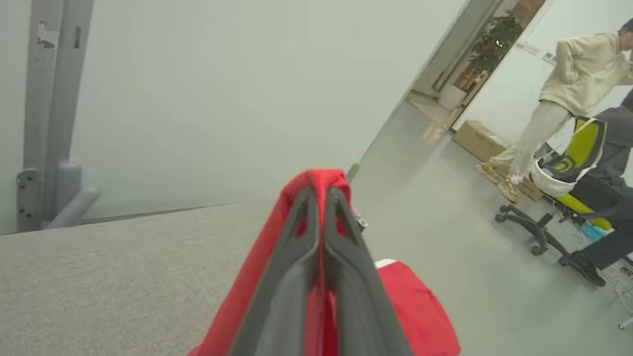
If you stretched a string from the point at (x=330, y=87) straight to the point at (x=62, y=6), how long would it be?
0.617 m
distance camera the point at (x=413, y=44)
0.983 m
Distance of the point at (x=73, y=339) relative to the point at (x=256, y=341)?
0.291 m
Is the point at (x=62, y=6) located more distant from the camera compared to the point at (x=300, y=4)? Return a boolean.
false
How much farther than the point at (x=73, y=339) is the point at (x=330, y=87) from the camera?
0.642 m
How far off is the point at (x=256, y=341) from whoever took this picture?
0.062 m
Can you measure the point at (x=413, y=44) to the point at (x=300, y=4)?
0.463 m
